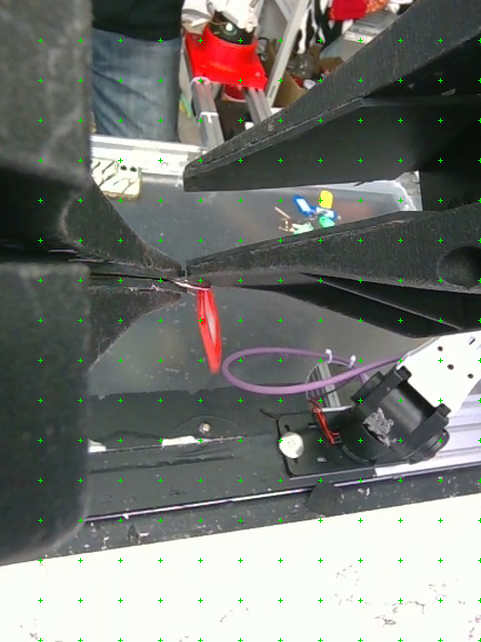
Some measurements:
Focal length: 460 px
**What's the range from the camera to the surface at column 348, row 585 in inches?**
18.4 in

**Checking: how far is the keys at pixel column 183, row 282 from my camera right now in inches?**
5.4 in

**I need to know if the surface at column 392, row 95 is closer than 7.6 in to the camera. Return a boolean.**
True

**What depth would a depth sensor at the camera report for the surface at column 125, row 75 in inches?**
38.3 in

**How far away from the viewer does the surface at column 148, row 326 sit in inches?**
22.5 in

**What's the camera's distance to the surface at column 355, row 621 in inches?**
17.8 in

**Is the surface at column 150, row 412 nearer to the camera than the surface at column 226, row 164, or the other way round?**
The surface at column 226, row 164

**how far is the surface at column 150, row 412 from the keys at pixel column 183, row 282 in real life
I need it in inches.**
15.6 in

